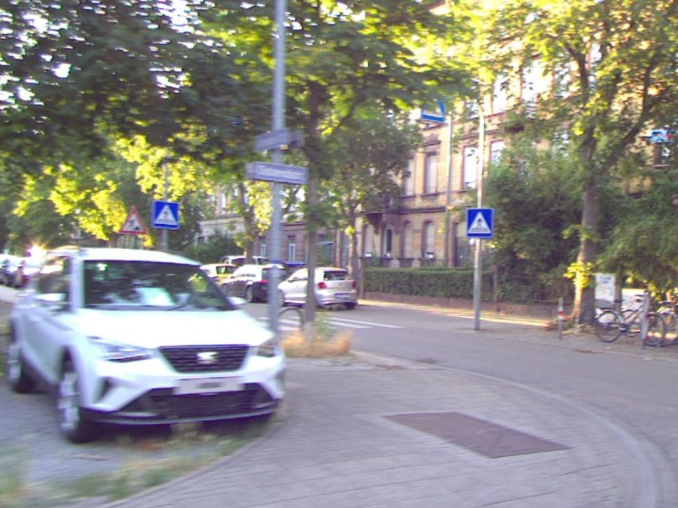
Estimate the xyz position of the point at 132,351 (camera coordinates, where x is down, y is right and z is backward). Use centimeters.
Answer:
(73, -156, -595)

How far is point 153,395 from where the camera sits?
19.6ft

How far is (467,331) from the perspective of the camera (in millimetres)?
17472

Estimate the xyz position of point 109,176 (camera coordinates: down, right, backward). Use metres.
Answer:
(-4.49, -13.77, -47.76)

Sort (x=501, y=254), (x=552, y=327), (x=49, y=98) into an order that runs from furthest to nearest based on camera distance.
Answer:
1. (x=501, y=254)
2. (x=552, y=327)
3. (x=49, y=98)

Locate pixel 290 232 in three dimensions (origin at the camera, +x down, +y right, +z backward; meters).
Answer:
(-1.45, -3.39, -55.91)

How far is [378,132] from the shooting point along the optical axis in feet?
85.5

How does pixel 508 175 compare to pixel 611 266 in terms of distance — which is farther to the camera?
pixel 508 175

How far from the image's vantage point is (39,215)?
72.5m

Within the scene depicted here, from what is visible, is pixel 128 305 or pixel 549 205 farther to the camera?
pixel 549 205

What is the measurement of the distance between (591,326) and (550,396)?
8.46m

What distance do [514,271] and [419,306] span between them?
3.45 m

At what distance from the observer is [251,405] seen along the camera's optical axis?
6.21 metres

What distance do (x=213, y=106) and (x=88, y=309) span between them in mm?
4157

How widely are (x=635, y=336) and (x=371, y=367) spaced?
26.3 ft

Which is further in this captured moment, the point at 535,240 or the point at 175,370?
the point at 535,240

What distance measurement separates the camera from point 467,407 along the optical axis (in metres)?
8.03

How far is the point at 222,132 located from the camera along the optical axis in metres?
10.3

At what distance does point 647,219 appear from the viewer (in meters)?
21.0

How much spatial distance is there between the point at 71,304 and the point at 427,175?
3570 cm

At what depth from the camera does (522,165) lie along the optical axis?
2497 centimetres

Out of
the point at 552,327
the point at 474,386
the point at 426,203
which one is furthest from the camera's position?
the point at 426,203

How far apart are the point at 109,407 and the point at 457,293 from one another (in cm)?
2261
